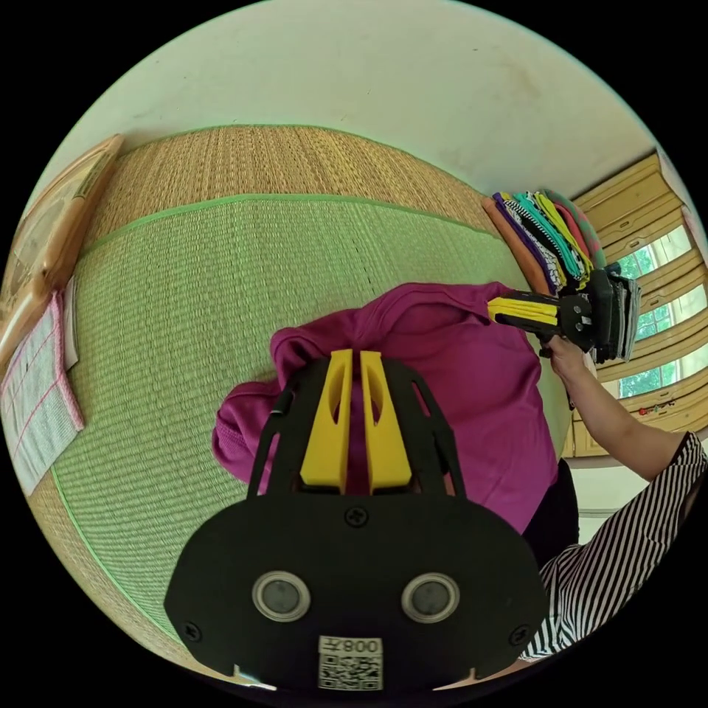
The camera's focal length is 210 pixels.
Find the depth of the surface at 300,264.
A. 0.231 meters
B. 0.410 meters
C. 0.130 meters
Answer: A
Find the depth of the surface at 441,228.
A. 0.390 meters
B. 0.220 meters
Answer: A
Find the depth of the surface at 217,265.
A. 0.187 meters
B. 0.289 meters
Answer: A
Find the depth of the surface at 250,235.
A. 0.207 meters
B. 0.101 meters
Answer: A
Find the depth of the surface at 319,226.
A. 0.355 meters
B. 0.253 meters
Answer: B
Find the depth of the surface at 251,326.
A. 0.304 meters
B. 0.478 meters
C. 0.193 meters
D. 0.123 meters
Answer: C
